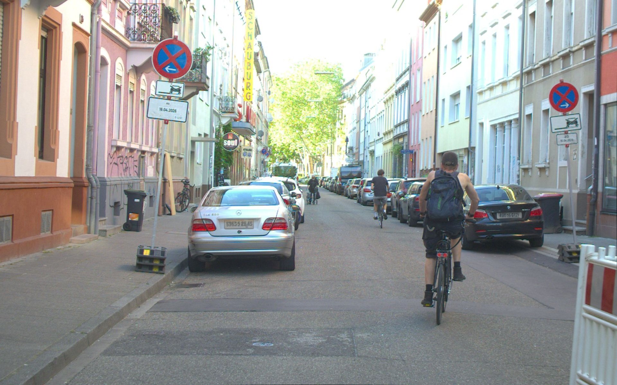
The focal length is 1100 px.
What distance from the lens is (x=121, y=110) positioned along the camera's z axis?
24449mm

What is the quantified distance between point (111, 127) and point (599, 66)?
1336cm

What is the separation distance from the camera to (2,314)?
1043 cm

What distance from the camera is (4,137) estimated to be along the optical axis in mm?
15936

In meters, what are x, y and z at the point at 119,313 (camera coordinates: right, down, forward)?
(-1.91, 1.27, 11.27)

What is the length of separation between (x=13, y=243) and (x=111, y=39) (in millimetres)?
7742

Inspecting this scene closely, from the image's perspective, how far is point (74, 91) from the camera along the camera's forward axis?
19.4 meters

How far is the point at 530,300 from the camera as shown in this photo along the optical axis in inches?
570

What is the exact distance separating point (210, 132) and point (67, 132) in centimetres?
2971

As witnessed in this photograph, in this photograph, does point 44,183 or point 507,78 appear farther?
point 507,78

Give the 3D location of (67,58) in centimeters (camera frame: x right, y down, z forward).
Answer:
(-411, -222, 1899)

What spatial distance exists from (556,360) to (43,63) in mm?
10485

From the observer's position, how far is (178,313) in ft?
40.5

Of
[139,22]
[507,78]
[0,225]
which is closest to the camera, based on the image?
[0,225]

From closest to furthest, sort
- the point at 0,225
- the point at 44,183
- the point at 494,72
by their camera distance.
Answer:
the point at 0,225
the point at 44,183
the point at 494,72

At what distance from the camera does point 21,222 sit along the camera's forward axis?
16053 millimetres

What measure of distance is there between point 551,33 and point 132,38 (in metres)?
15.9

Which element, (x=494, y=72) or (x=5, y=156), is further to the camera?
(x=494, y=72)

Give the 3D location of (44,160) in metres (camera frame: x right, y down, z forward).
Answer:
(-4.15, -0.44, 17.46)

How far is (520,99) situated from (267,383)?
33.6 metres

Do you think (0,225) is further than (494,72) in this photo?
No

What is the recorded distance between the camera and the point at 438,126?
206ft

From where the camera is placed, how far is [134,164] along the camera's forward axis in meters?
26.7
